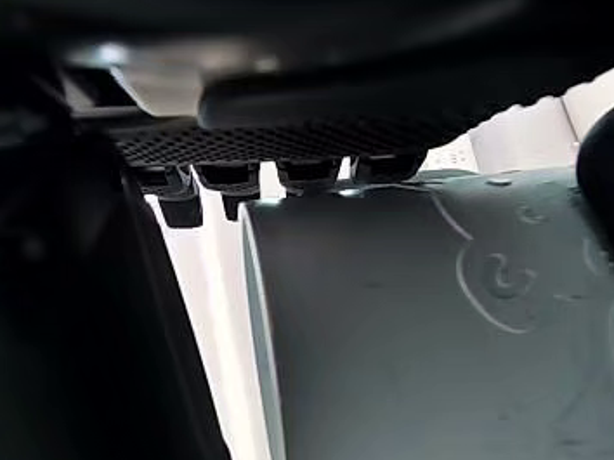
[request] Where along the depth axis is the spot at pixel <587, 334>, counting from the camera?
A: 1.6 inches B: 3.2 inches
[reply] B: 3.2 inches
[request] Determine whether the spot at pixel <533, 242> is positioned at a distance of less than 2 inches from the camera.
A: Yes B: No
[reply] B: No
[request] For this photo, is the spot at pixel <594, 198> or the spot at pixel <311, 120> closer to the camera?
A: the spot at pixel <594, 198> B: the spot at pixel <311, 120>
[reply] B: the spot at pixel <311, 120>
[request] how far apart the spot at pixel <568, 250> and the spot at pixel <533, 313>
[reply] 0.5 inches
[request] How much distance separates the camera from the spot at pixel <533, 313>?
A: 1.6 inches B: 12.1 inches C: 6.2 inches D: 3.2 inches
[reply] D: 3.2 inches
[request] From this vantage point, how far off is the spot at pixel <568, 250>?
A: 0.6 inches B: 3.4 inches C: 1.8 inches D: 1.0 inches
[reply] B: 3.4 inches
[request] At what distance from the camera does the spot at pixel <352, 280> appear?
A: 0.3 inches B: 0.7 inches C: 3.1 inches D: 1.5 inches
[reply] C: 3.1 inches
